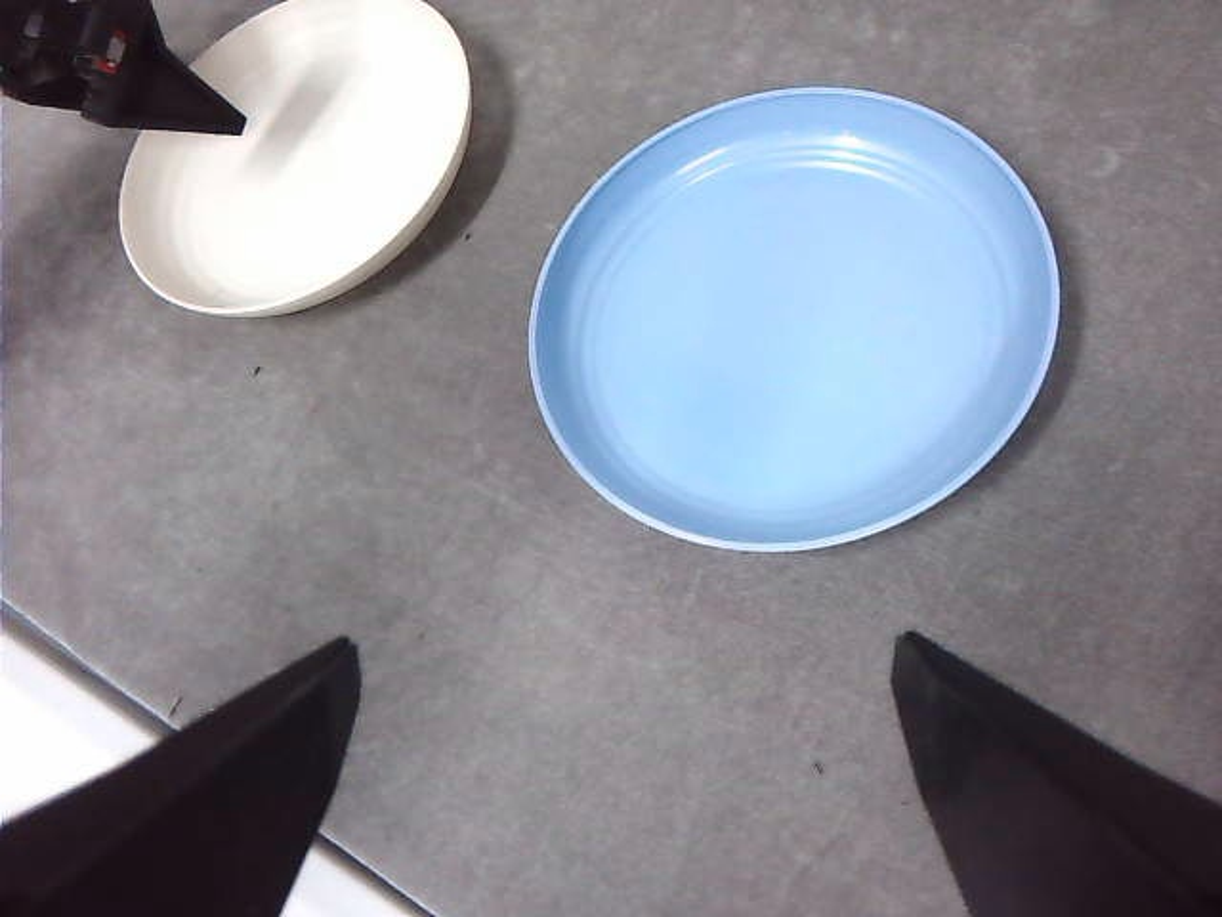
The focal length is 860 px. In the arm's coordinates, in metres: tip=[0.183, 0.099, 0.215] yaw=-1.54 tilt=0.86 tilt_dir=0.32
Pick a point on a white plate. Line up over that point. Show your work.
White plate: pixel (270, 220)
Where the gripper would land: (806, 780)
Error right in the image ≈ -0.247 m
Error up in the image ≈ 0.274 m
Image right, in the arm's axes = (cos(yaw), sin(yaw)) = (cos(-1.54), sin(-1.54)) = (0.031, -1.000)
Image up, in the arm's axes = (-sin(yaw), cos(yaw)) = (1.000, 0.031)
Move = error right · image right + error up · image up = -0.247 · (0.031, -1.000) + 0.274 · (1.000, 0.031) = (0.266, 0.255) m
Target = tip + move = (0.183, 0.099) + (0.266, 0.255) = (0.449, 0.354) m
Distance to move = √(0.266² + 0.255²) = 0.368 m
Already lined up (within 0.02 m)? 0.368 ≥ 0.02, so no
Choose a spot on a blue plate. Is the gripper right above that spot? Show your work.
Blue plate: pixel (795, 310)
Where the gripper would land: (806, 780)
Error right in the image ≈ 0.013 m
Error up in the image ≈ 0.179 m
Image right, in the arm's axes = (cos(yaw), sin(yaw)) = (cos(-1.54), sin(-1.54)) = (0.031, -1.000)
Image up, in the arm's axes = (-sin(yaw), cos(yaw)) = (1.000, 0.031)
Move = error right · image right + error up · image up = 0.013 · (0.031, -1.000) + 0.179 · (1.000, 0.031) = (0.179, -0.007) m
Target = tip + move = (0.183, 0.099) + (0.179, -0.007) = (0.362, 0.092) m
Distance to move = √(0.179² + (-0.007)²) = 0.179 m
Lined up (within 0.02 m)? 0.179 ≥ 0.02, so no
